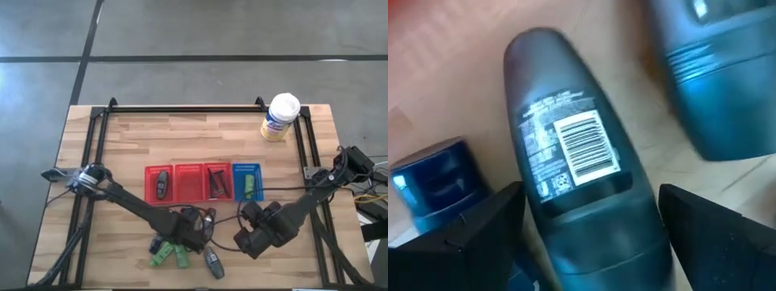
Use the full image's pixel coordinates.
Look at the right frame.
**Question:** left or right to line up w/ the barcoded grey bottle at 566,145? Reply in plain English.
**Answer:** Horizontally, the barcoded grey bottle at 566,145 is offset from the gripper to the left.

